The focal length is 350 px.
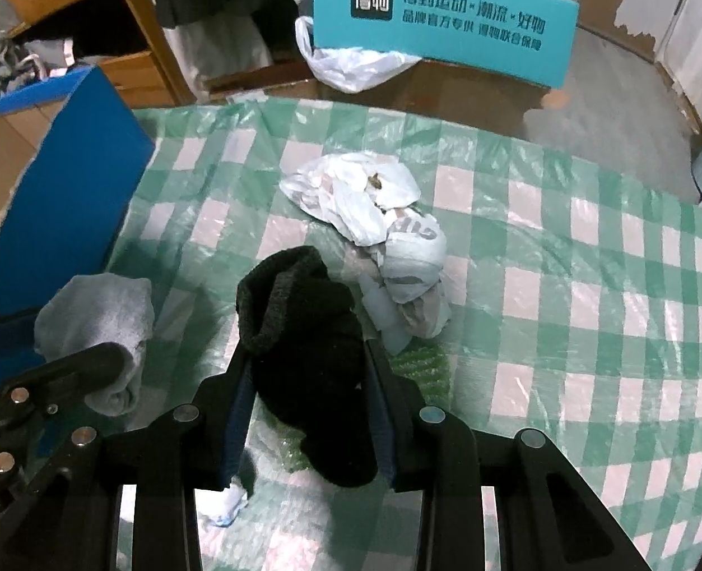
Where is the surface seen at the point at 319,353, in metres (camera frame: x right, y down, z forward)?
(-0.010, 0.021, 0.106)

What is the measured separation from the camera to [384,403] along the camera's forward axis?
0.287ft

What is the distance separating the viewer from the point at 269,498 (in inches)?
7.25

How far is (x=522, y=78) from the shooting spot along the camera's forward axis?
0.363 metres

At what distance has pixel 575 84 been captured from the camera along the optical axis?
0.803 meters

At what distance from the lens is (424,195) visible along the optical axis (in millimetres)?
246

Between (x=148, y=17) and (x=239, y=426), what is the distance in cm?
82.5

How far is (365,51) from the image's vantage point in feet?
1.203

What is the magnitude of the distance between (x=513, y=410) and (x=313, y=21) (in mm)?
463

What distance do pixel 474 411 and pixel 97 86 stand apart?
35.6 cm

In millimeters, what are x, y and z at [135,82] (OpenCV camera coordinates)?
(-533, -512, 638)

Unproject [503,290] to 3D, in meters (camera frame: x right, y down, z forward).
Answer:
(0.109, 0.005, 0.230)

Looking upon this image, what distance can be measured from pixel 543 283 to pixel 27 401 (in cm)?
29.4

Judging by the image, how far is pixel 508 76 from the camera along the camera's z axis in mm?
366

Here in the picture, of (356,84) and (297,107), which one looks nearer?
(297,107)

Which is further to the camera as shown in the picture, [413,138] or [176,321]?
[413,138]

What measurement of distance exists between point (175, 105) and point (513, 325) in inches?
35.20

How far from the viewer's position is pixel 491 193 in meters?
0.243

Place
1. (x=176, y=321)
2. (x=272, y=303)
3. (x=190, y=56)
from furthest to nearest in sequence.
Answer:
(x=190, y=56)
(x=176, y=321)
(x=272, y=303)

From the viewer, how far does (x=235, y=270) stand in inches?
8.75

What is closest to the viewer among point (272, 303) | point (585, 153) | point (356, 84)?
point (272, 303)

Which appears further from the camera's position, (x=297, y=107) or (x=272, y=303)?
(x=297, y=107)

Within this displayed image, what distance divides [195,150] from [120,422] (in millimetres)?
227
